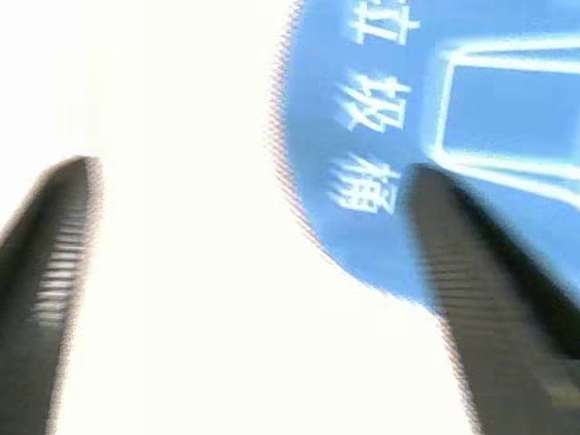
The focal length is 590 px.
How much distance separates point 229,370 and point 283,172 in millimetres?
87

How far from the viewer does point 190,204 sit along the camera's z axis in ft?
0.669

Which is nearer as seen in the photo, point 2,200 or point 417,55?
point 417,55

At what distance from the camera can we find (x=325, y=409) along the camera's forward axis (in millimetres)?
217

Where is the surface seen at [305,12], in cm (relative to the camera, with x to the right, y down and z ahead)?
(0.4, -5.5, 16.1)

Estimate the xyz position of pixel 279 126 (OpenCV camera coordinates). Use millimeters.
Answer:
(-4, -27, 178)

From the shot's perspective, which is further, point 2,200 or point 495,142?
point 2,200

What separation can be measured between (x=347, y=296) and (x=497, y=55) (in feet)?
0.279

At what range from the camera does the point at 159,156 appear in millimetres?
200

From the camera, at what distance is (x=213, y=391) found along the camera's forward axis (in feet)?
0.766

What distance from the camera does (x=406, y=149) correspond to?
165mm

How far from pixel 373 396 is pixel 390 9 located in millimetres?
125

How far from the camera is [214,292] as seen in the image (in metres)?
0.215

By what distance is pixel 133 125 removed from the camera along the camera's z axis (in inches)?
7.82

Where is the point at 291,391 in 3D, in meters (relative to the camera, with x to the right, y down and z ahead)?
(0.000, 0.064, 0.220)

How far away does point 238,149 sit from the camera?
18.8cm

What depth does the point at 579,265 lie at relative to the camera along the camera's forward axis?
15.9 cm

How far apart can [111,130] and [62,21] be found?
40 millimetres

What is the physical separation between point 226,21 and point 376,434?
0.146m
